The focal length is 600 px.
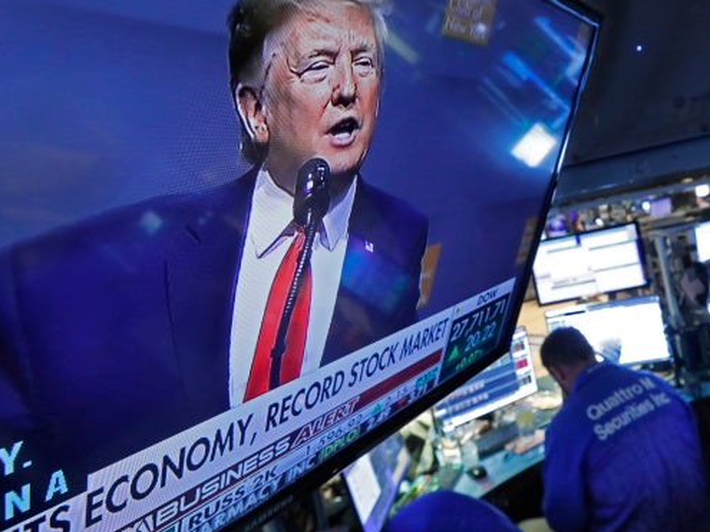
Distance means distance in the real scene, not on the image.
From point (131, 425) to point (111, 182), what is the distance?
300 mm

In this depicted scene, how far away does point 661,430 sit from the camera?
195 centimetres

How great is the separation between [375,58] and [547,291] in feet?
8.57

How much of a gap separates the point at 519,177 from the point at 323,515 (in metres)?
1.36

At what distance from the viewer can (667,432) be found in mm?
1961

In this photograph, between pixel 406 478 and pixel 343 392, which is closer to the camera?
pixel 343 392

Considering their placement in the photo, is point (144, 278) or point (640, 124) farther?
point (640, 124)

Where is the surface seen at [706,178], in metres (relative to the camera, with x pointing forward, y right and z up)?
(2.58, 1.59, 0.40)

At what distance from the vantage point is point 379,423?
4.24ft

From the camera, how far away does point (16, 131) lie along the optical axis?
1.86 feet

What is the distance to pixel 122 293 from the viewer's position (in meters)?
0.70

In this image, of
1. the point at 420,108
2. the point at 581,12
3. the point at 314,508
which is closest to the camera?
the point at 420,108

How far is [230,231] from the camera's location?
2.64 feet

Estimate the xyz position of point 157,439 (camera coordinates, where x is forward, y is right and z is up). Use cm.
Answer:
(80, -25, -22)

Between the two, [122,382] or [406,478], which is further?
[406,478]

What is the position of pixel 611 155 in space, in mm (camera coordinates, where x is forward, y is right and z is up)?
(2416, 1072, 461)

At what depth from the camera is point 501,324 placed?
1697 mm

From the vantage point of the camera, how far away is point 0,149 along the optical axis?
0.56 m

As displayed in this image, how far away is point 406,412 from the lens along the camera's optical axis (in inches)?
54.2

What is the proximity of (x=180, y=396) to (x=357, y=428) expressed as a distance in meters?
0.50

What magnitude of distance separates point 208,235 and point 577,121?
6.69ft

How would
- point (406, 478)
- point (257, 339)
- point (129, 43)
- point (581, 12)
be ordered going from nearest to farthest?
point (129, 43)
point (257, 339)
point (581, 12)
point (406, 478)

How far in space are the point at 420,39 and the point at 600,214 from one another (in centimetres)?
719
